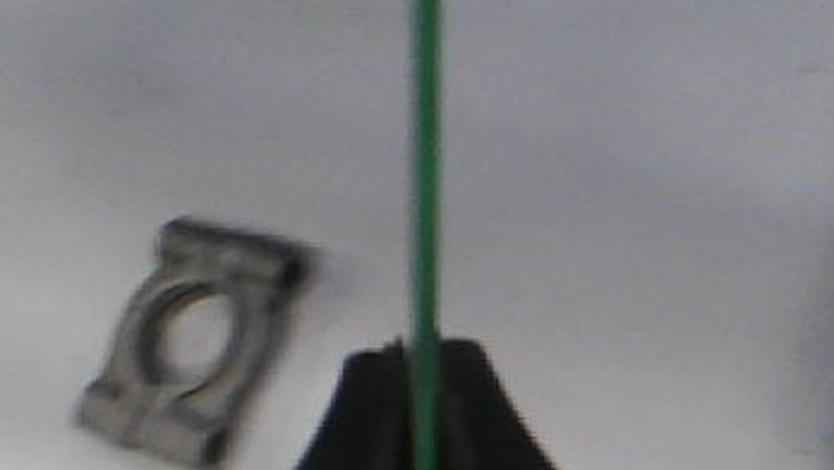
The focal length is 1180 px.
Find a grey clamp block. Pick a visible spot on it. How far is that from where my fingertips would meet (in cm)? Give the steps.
Where the fingertips would meet: at (425, 438), depth ≈ 11.7 cm
Grey clamp block: at (159, 411), depth ≈ 26.9 cm
Forward = object depth - fingertip depth = 26.9 - 11.7 = 15.2 cm
Right of the fingertips ≈ -5.7 cm
Down from the fingertips ≈ 3.6 cm
Straight-line distance = sqrt(forward^2 + right^2 + down^2) = sqrt(15.2^2 + (-5.7)^2 + 3.6^2) = 16.6 cm
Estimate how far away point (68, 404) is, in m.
0.294
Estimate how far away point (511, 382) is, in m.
0.254
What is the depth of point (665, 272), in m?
0.252
